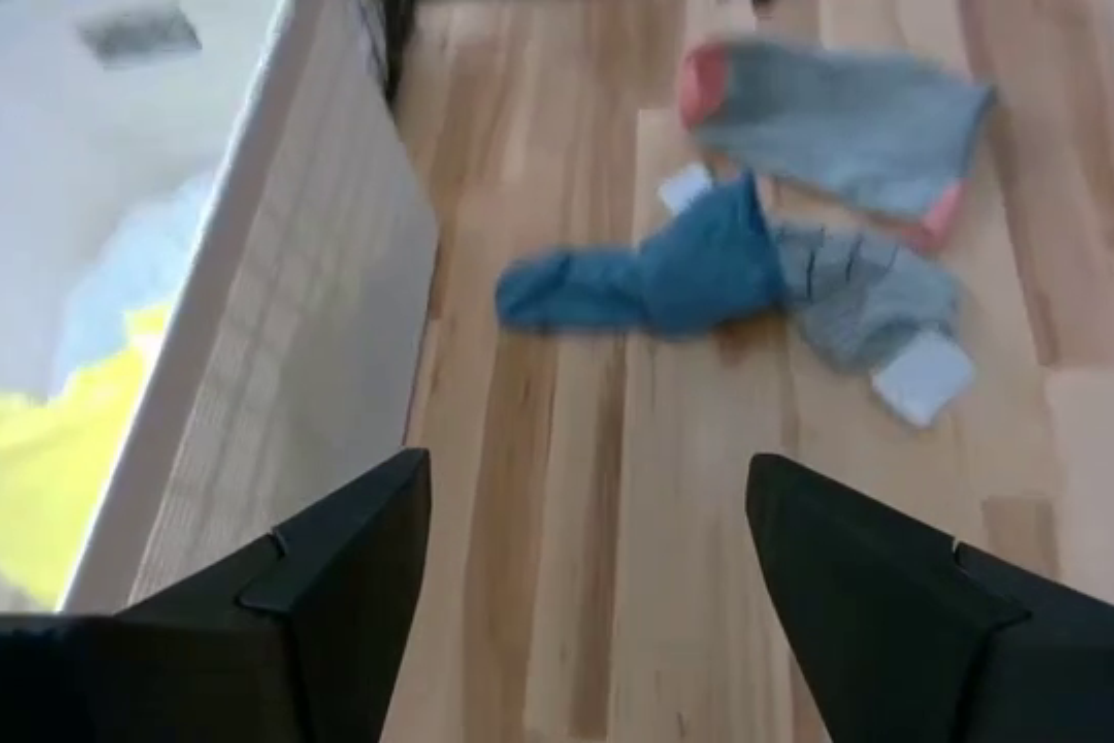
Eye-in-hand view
**Question:** Hey, which is nearer the camera, the yellow cloth at (x=11, y=455) or the grey cloth at (x=871, y=296)?
**Answer:** The yellow cloth.

**Question:** I'd like to know the width of the sock at (x=848, y=122).
**Answer:** It measures about 9.5 cm.

**Question:** How long does the sock at (x=848, y=122) measure from end to end?
**Answer:** Probably 18.7 cm.

**Question:** How far is the sock at (x=848, y=122) from me, looking through this camera?
**Answer:** 43.3 cm from the camera.

